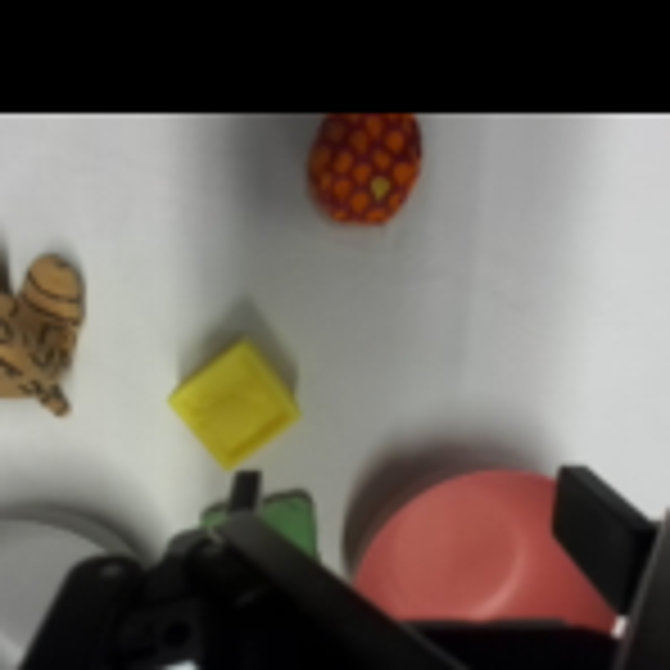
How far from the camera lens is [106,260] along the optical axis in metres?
0.339

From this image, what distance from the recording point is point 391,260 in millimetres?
363

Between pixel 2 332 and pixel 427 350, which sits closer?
pixel 2 332

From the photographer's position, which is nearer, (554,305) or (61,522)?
(61,522)

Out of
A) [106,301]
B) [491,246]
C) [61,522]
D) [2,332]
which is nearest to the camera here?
[2,332]

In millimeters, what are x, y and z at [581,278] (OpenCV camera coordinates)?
(162, -36, 381)

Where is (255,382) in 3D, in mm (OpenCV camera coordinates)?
(-45, 27, 309)

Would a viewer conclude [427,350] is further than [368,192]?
Yes

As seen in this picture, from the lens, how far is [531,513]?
0.378 m

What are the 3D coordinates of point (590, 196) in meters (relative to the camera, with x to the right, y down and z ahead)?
(0.163, -0.087, 0.377)

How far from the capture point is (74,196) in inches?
13.14

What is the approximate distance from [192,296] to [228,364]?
0.218 feet

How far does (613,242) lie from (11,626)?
0.487 m

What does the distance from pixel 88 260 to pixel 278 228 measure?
0.119 metres

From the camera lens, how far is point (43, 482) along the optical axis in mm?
346

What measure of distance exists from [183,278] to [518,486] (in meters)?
0.256

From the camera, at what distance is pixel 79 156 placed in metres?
0.332

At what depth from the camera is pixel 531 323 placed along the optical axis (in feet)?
1.247

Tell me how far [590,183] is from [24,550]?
445mm

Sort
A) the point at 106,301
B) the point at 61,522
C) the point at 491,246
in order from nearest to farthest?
the point at 61,522, the point at 106,301, the point at 491,246

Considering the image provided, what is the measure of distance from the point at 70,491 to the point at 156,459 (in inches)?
2.45

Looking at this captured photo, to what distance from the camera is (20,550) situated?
1.127 ft

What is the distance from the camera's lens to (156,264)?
344 mm
